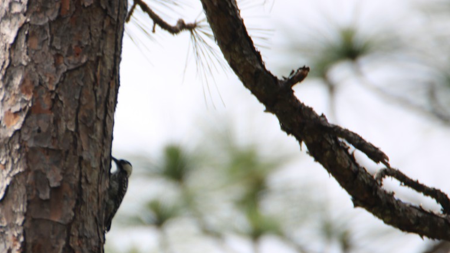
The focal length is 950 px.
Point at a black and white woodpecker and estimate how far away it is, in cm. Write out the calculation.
Location: (117, 189)
Endpoints: (106, 230), (124, 160)
Apparent span = √((124 - 106)² + (230 - 160)²) = 72 px
Actual span ≈ 20.2 cm
Depth = focal length · actual span / apparent span = 950 · 20.2 / 72 = 266.5 cm
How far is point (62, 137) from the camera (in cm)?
167.7
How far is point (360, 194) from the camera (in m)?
2.027
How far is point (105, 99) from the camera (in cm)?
174.0
